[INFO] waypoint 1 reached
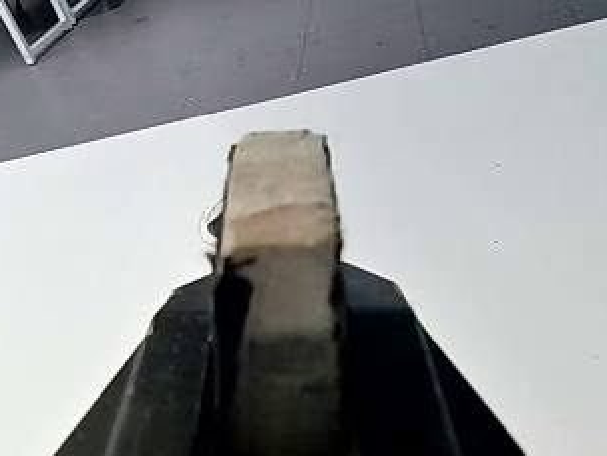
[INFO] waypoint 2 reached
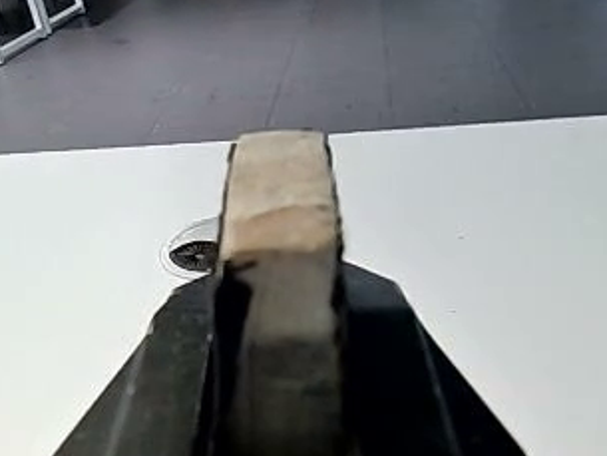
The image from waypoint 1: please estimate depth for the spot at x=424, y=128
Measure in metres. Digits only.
0.332
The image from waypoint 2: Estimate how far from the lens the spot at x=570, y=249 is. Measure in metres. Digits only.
0.255
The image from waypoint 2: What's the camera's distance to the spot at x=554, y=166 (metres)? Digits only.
0.308
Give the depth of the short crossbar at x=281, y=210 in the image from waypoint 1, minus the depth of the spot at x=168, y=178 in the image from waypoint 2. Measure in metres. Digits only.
-0.247
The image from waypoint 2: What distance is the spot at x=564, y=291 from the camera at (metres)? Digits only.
0.236
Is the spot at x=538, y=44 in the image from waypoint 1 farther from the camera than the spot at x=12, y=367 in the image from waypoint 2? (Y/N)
Y
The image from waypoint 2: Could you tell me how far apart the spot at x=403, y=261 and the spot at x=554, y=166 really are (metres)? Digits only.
0.107
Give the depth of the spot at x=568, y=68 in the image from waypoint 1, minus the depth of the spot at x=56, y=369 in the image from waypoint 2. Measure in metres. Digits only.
0.115
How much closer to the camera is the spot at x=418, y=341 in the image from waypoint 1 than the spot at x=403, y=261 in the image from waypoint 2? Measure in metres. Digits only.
0.187
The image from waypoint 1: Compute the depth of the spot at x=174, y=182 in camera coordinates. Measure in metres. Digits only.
0.366
